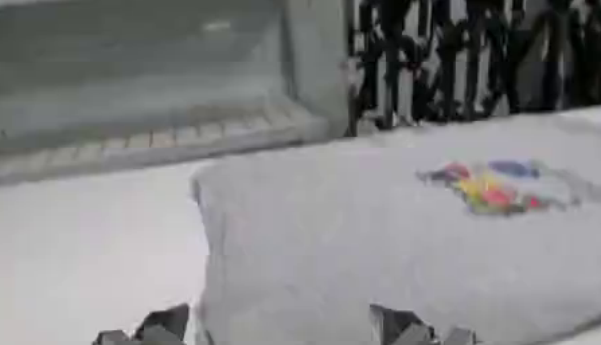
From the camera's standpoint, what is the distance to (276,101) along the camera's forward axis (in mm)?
1301

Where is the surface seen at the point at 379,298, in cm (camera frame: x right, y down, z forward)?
(5.9, 9.5, 33.6)

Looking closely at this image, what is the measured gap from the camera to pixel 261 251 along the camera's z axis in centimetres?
41.6

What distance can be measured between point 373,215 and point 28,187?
0.49 m

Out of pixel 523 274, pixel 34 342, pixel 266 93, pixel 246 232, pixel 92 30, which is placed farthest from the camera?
pixel 266 93

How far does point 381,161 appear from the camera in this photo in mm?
615

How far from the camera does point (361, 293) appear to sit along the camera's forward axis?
34.5 cm

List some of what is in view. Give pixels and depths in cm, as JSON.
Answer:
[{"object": "shirt", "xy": [426, 244], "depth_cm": 40.6}]

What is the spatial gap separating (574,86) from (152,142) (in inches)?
48.10

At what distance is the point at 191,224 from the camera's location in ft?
1.56

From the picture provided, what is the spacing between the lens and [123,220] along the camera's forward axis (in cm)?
49.3

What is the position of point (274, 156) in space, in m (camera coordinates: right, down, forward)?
(-0.040, -0.023, 0.663)

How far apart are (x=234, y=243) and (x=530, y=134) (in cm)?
47.8

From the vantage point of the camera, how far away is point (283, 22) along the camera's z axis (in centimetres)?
130.8

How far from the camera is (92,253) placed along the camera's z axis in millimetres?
427

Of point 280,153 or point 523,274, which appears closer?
point 523,274

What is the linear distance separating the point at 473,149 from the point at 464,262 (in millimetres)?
295

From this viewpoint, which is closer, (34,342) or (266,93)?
(34,342)
